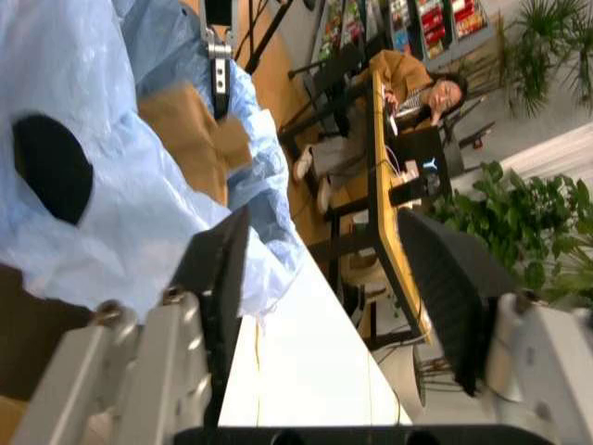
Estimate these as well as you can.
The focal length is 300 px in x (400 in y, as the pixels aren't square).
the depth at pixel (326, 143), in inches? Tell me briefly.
Along the camera's viewing axis, pixel (326, 143) is 82.4 inches out.
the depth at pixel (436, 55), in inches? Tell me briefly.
Along the camera's viewing axis, pixel (436, 55) is 94.7 inches out.
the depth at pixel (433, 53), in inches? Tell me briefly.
Along the camera's viewing axis, pixel (433, 53) is 95.7 inches out.
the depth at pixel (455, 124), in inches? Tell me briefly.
Along the camera's viewing axis, pixel (455, 124) is 128.2 inches out.
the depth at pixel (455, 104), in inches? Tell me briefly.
Along the camera's viewing axis, pixel (455, 104) is 72.5 inches out.
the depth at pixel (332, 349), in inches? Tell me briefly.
Along the camera's viewing axis, pixel (332, 349) is 21.4 inches out.
